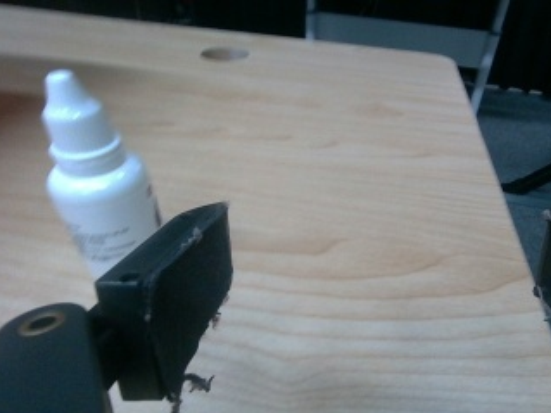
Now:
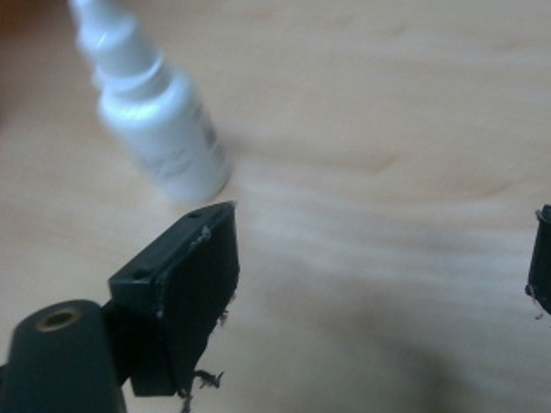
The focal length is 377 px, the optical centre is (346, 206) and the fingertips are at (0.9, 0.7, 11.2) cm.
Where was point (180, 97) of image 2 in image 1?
[132, 176]
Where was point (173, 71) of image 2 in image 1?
[128, 153]
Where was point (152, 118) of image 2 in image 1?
[100, 192]
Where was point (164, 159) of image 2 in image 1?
[105, 239]
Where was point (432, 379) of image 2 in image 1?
out of view
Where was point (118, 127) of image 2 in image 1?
[60, 203]
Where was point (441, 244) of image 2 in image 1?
[389, 312]
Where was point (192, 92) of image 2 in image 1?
[145, 172]
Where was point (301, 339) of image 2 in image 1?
out of view
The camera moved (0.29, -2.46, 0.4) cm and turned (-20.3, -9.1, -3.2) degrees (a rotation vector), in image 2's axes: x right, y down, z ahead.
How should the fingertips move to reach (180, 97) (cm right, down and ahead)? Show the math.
In image 1: (132, 176)
Lens distortion: small
Without the rotation = (132, 176) rotated by (20.3, 9.1, 3.2) degrees = (195, 28)
Shift in y = 28 - 97 = -69 px
Pixels from centre = 28 - 206 = -178 px
Depth = (focal length * move down - pixels from centre * move ahead) / shift = (377 * (-2.46) - (-178) * 0.4) / (-69) = (-927.42 - (-71.2)) / (-69) = -856.22 / (-69) = 12.4 cm
Right of the camera = (x - centre x) * depth / focal length = (180 - 346) * 12.4 / 377 = -5.5 cm
Down from the camera = (y - centre y) * depth / focal length = (97 - 206) * 12.4 / 377 = -3.6 cm
From the fingertips = (right, down, depth) - fingertips = (-5.5, -3.6, 12.4) - (0.9, 0.7, 11.2) = (-6.4, -4.3, 1.2) cm
Between the fingers? no
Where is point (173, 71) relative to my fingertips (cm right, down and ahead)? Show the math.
In image 1: (128, 153)
Lens distortion: small
Without the rotation = (128, 153) rotated by (20.3, 9.1, 3.2) degrees = (188, 2)
Shift in y = 2 - 71 = -69 px
Pixels from centre = 2 - 206 = -204 px
Depth = (focal length * move down - pixels from centre * move ahead) / shift = (377 * (-2.46) - (-204) * 0.4) / (-69) = (-927.42 - (-81.6)) / (-69) = -845.82 / (-69) = 12.3 cm
Right of the camera = (x - centre x) * depth / focal length = (173 - 346) * 12.3 / 377 = -5.6 cm
Down from the camera = (y - centre y) * depth / focal length = (71 - 206) * 12.3 / 377 = -4.4 cm
From the fingertips = (right, down, depth) - fingertips = (-5.6, -4.4, 12.3) - (0.9, 0.7, 11.2) = (-6.5, -5.1, 1.1) cm
Between the fingers? no
